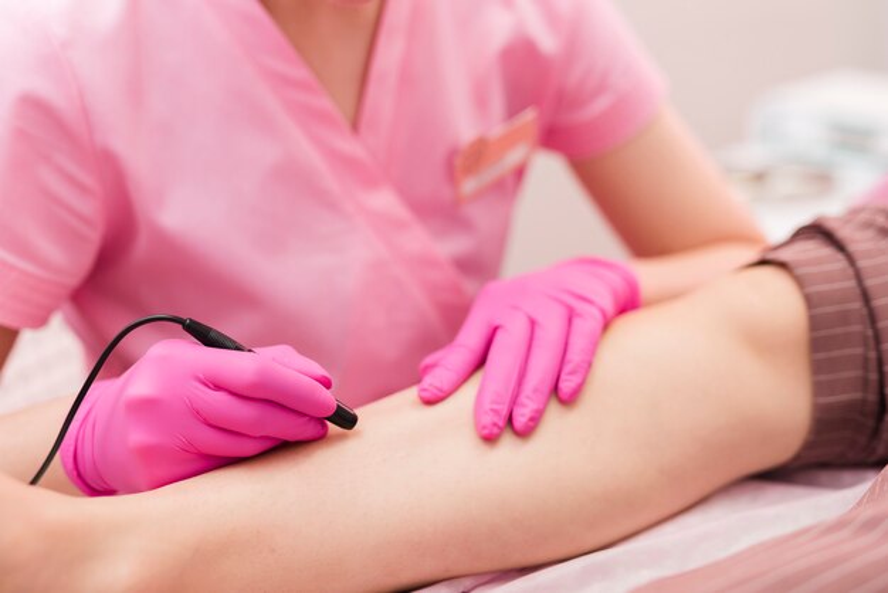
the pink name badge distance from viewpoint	110 cm
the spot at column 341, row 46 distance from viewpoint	101 cm
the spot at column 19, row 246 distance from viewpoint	90 cm
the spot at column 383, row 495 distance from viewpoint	85 cm
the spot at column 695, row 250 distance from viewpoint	118 cm
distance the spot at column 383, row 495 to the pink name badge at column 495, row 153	32 cm
